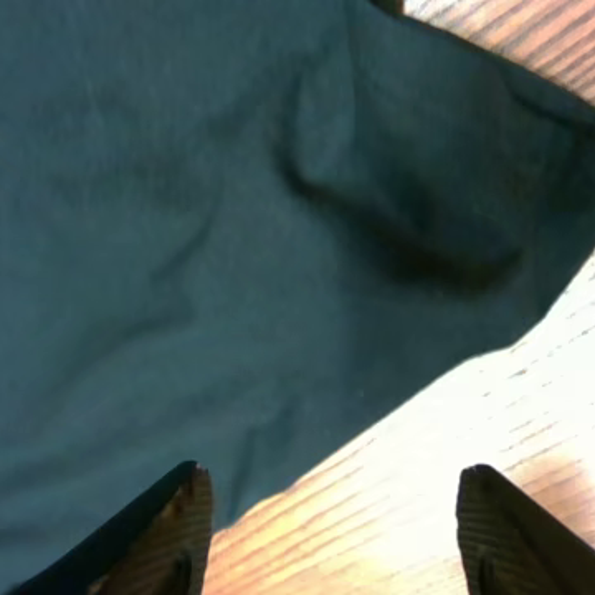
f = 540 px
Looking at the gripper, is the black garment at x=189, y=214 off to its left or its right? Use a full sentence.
In the photo, the black garment at x=189, y=214 is found to the left of the gripper.
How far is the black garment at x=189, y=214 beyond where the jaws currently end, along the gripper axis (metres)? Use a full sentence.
In the pointing direction, the distance still to close between the jaws and the black garment at x=189, y=214 is 0.140 m.
